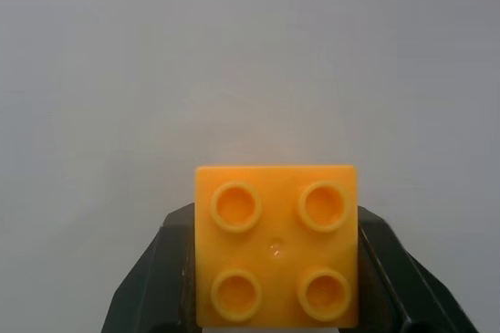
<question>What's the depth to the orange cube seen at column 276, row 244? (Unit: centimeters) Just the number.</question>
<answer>7</answer>
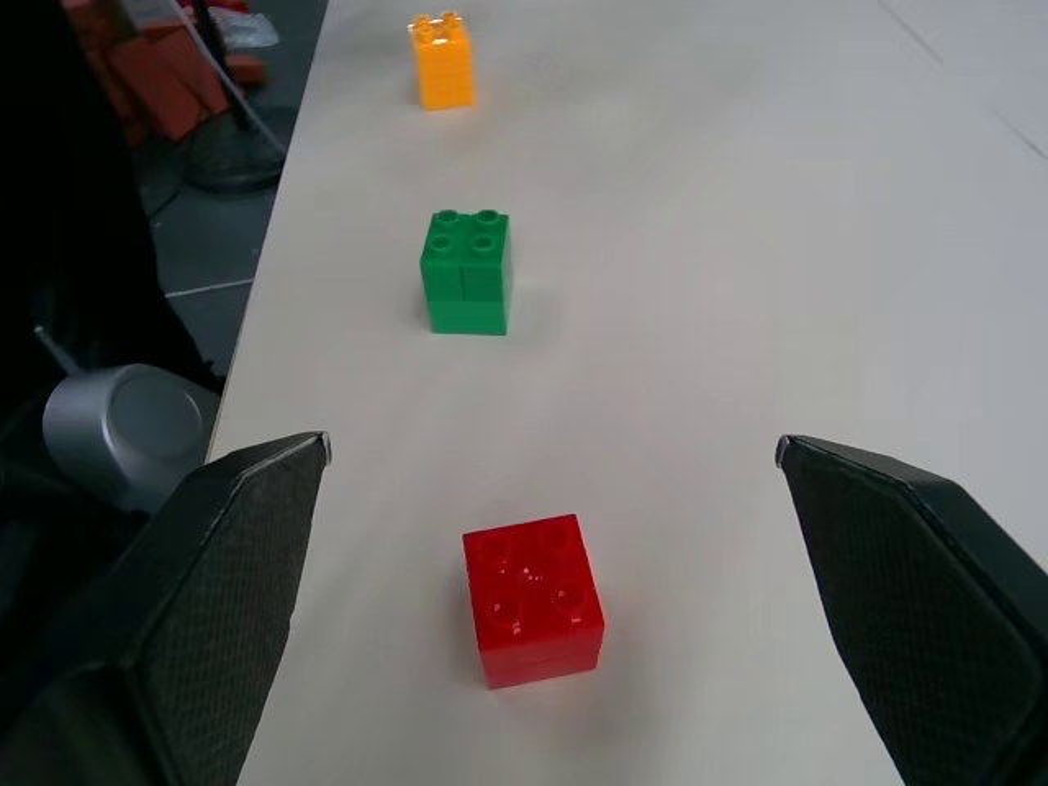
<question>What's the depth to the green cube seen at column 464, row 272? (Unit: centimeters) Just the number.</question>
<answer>23</answer>
